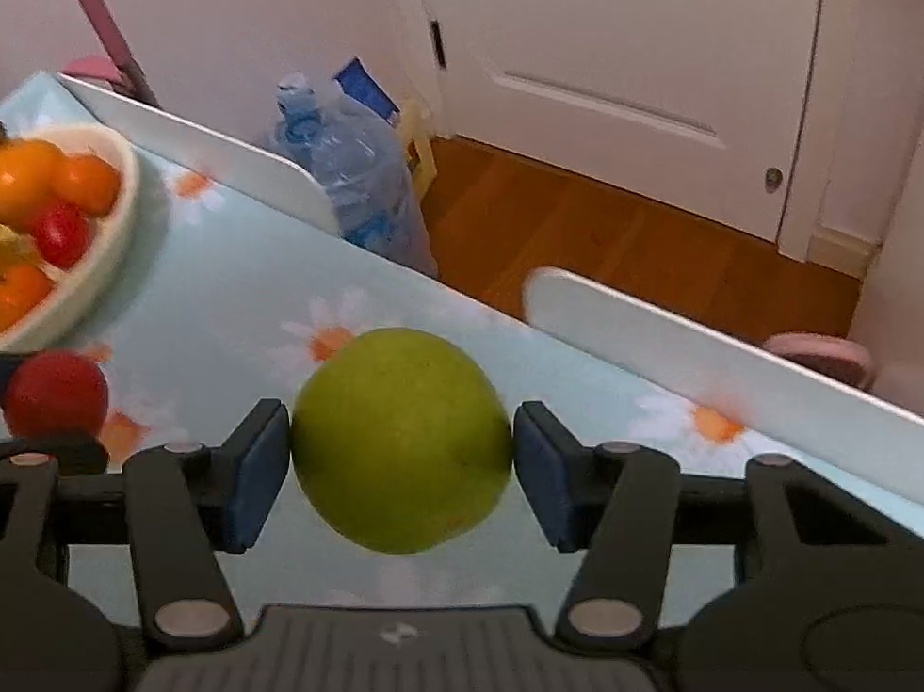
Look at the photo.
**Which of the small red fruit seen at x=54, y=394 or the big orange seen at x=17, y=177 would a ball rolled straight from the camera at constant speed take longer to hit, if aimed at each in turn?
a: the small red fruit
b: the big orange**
b

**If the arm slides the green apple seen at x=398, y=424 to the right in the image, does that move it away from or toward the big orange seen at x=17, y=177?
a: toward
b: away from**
b

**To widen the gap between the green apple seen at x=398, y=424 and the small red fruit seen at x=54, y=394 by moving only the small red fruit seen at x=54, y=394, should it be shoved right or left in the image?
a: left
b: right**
a

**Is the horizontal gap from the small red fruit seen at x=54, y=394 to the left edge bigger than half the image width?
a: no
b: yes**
a

